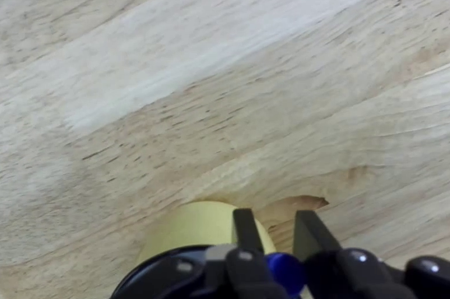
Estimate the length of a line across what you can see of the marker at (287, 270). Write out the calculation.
Real span ≈ 1.7 cm
Edge pixels: (272, 253), (302, 288)
Apparent span = √((302 - 272)² + (288 - 253)²) = 46 px
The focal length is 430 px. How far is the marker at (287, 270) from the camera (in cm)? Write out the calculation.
Distance = focal length · real span / apparent span = 430 · 1.7 / 46 = 15.9 cm
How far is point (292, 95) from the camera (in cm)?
24.8
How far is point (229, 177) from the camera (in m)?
0.263
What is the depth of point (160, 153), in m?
0.261
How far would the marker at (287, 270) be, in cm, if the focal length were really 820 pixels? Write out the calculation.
Distance = focal length · real span / apparent span = 820 · 1.7 / 46 = 30.3 cm
